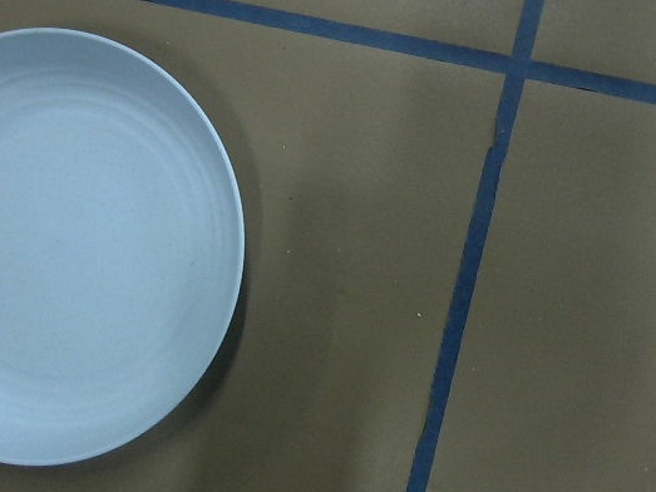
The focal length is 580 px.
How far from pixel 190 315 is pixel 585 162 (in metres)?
0.226

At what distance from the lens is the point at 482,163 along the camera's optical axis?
1.010 feet

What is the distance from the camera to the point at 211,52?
1.067ft

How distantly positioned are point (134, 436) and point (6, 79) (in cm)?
20.6

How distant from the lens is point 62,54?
314 millimetres

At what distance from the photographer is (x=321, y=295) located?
31.7 cm

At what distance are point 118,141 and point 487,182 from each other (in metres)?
0.204

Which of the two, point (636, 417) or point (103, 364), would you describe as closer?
point (636, 417)

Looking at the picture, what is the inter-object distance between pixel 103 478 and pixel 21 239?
142 mm

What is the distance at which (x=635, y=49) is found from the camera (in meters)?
0.300

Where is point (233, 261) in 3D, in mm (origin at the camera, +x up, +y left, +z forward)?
(-8, 49, 306)

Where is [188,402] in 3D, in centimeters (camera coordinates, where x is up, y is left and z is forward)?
(-8.6, 7.7, 32.4)

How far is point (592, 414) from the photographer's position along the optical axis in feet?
0.986

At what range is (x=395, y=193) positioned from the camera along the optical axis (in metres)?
0.313

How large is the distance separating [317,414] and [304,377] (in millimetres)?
21

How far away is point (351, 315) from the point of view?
315mm

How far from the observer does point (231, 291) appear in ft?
0.996

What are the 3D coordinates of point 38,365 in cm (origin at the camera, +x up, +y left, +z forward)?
(-6.6, 16.1, 32.7)

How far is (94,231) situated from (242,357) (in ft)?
0.356
